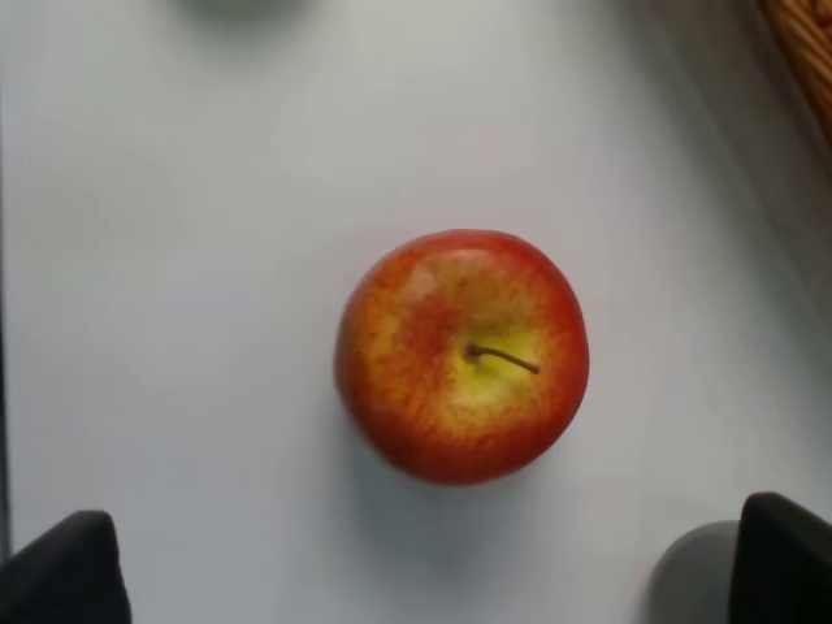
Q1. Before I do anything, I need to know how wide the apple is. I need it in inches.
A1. 2.9 inches

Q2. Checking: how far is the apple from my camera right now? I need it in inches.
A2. 8.9 inches

